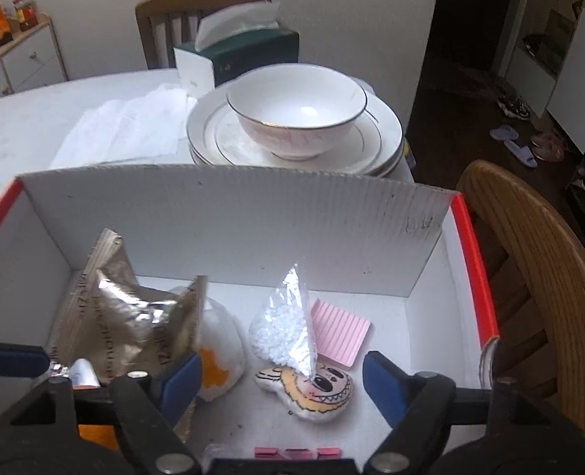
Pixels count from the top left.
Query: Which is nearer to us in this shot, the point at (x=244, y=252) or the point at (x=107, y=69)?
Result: The point at (x=244, y=252).
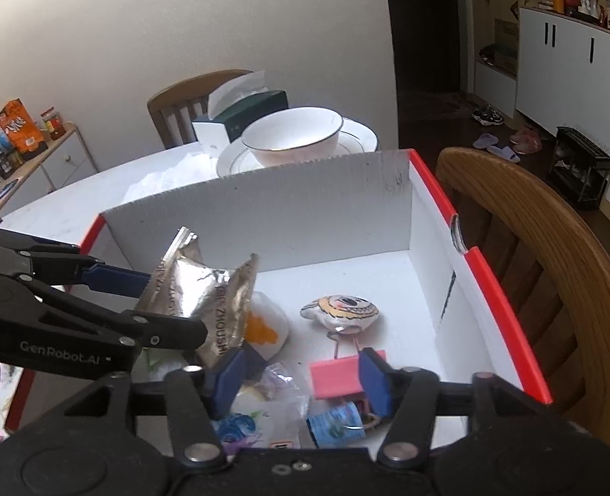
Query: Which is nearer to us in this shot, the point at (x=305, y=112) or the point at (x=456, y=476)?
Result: The point at (x=456, y=476).
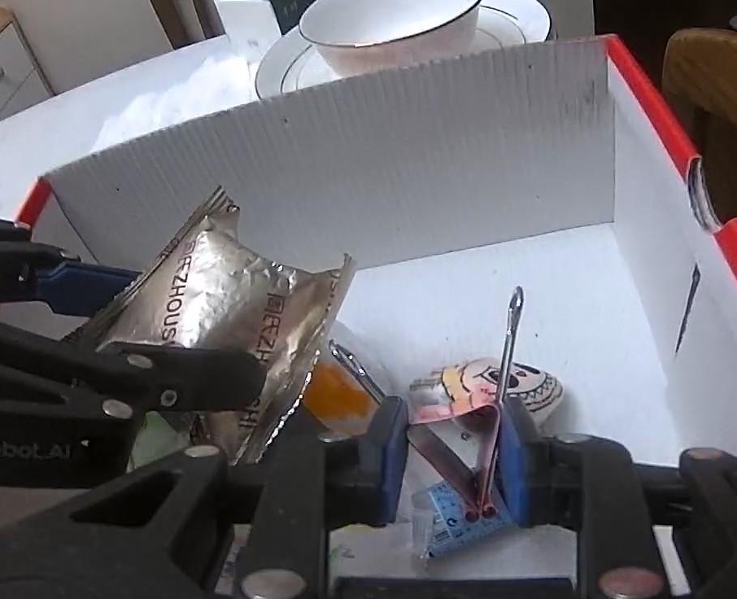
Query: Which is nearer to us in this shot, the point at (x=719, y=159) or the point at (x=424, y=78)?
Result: The point at (x=424, y=78).
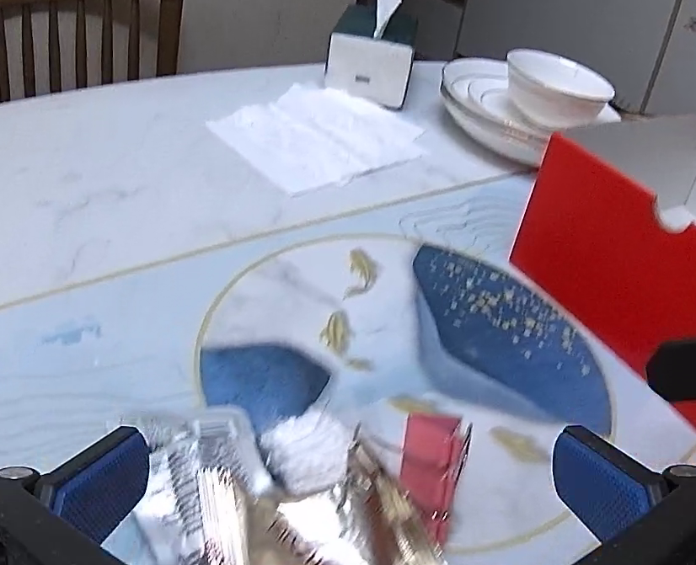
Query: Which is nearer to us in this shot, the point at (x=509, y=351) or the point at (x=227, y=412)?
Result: The point at (x=227, y=412).
